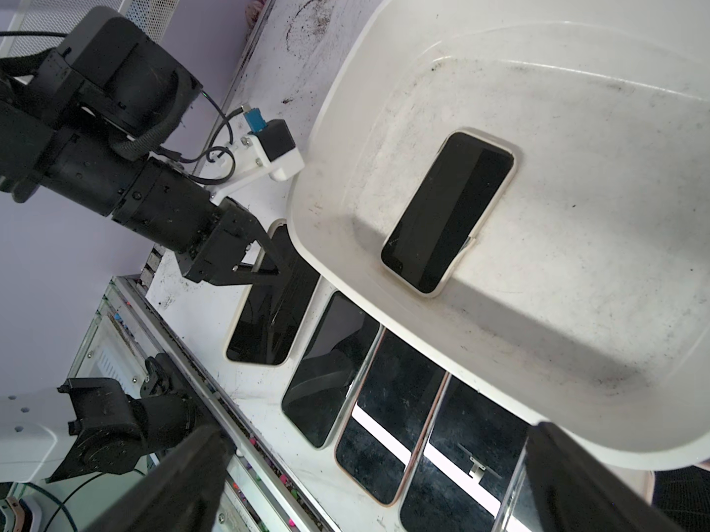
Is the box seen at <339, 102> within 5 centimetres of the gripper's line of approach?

no

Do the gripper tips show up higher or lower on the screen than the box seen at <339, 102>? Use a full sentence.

The gripper tips are lower in the frame.

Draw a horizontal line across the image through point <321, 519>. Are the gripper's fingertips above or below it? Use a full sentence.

In the image, the gripper's fingertips are above point <321, 519>.

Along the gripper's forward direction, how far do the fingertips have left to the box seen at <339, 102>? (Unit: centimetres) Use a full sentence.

Looking down the gripper's axis, the fingertips are behind the box seen at <339, 102> by 31.1 centimetres.

